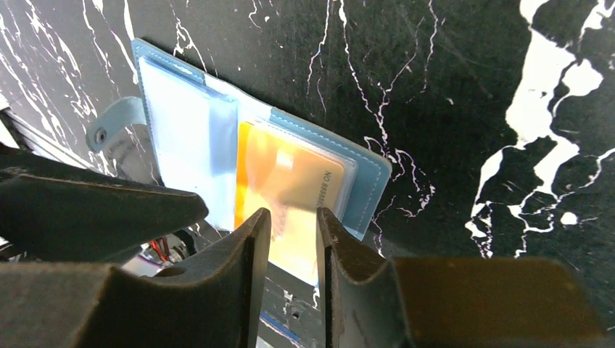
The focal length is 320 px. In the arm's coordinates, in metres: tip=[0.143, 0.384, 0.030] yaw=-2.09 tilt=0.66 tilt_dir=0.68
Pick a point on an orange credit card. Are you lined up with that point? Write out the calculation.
Orange credit card: at (289, 177)
Going straight down, the gripper lands at: (301, 205)
Error right in the image ~ -0.007 m
Error up in the image ~ 0.013 m
Image right, in the arm's axes = (cos(yaw), sin(yaw)) = (cos(-2.09), sin(-2.09)) = (-0.496, -0.868)
Image up, in the arm's axes = (-sin(yaw), cos(yaw)) = (0.868, -0.496)
Move = error right * image right + error up * image up = -0.007 * (-0.496, -0.868) + 0.013 * (0.868, -0.496) = (0.015, 0.000) m
Goal = tip + move = (0.143, 0.384) + (0.015, 0.000) = (0.158, 0.384) m
Length of the move = sqrt(0.015**2 + 0.000**2) = 0.015 m
Lined up (within 0.02 m)? 0.015 < 0.02, so yes
